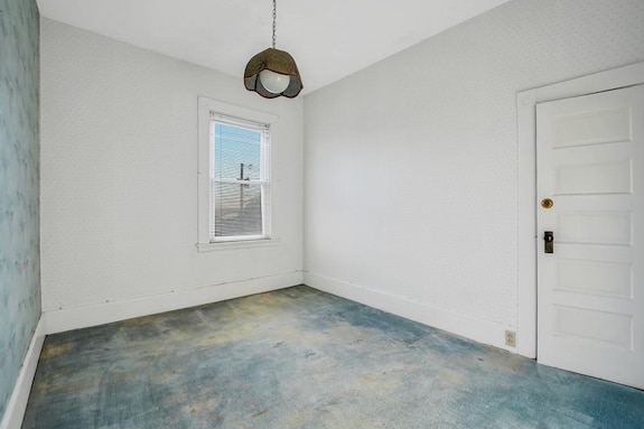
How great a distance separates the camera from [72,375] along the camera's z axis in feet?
7.77

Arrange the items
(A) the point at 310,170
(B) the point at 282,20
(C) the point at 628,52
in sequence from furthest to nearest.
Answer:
(A) the point at 310,170 > (B) the point at 282,20 > (C) the point at 628,52

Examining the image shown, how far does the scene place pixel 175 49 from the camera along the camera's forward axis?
360 cm

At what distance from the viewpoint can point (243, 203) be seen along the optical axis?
4.49 meters

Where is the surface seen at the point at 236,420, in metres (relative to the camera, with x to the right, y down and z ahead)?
(-0.49, 1.19, 1.87)

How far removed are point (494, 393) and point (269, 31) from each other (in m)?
3.64

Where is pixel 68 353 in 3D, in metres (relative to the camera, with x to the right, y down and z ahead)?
(-2.09, 1.14, 2.72)

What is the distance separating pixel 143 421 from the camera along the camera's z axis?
6.13 feet

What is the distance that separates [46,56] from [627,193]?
495cm

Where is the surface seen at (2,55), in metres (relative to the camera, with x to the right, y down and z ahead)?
(-1.70, -0.85, 1.75)

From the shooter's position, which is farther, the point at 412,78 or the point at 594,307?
the point at 412,78

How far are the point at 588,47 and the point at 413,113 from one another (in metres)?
1.51

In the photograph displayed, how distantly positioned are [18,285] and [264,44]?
117 inches

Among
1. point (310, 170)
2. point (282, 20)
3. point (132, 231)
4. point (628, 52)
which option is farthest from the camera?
point (310, 170)

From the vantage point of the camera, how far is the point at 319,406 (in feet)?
6.56

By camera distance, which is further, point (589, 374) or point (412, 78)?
point (412, 78)

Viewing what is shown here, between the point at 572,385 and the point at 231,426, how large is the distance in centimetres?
226

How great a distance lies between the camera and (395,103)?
11.9 feet

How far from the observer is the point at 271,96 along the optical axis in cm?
268

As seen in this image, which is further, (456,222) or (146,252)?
(146,252)

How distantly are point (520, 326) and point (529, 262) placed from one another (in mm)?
541

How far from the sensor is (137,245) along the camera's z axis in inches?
142

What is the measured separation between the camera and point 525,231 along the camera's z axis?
2571 millimetres
